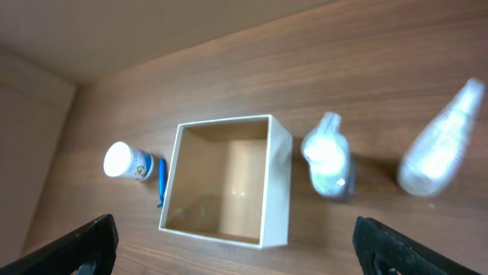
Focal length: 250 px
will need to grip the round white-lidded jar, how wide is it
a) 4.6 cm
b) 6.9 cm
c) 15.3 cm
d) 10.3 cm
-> b) 6.9 cm
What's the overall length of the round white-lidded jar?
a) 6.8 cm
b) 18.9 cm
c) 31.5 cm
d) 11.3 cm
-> d) 11.3 cm
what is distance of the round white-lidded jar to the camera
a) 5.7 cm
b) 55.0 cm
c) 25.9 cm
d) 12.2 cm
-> b) 55.0 cm
